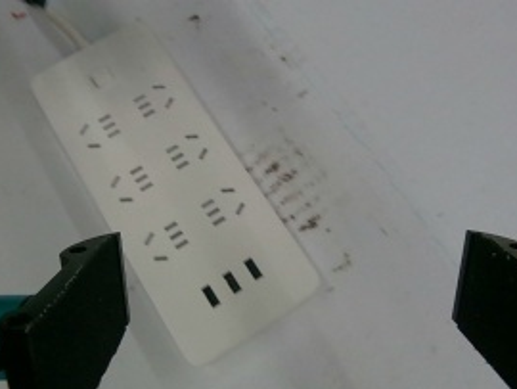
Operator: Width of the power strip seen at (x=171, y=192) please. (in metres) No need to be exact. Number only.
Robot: 0.09
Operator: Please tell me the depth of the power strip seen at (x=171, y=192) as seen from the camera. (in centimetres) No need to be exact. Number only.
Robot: 25
